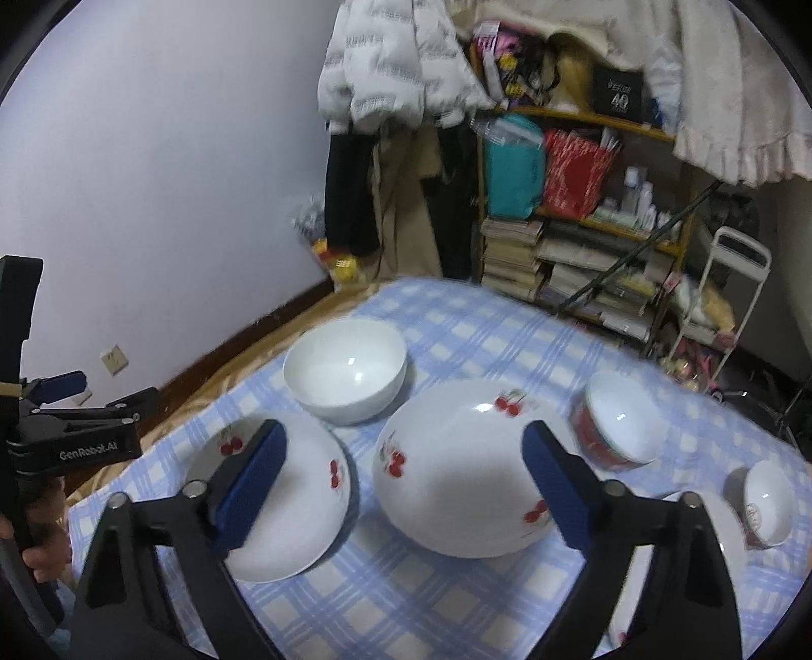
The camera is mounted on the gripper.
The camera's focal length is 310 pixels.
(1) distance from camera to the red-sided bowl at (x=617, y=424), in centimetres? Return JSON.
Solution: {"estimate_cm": 29.0}
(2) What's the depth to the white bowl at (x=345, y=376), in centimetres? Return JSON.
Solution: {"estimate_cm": 37.6}
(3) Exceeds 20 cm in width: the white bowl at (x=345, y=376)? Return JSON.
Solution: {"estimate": false}
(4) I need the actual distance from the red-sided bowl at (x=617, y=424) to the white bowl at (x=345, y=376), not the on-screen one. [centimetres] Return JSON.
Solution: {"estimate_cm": 33.3}
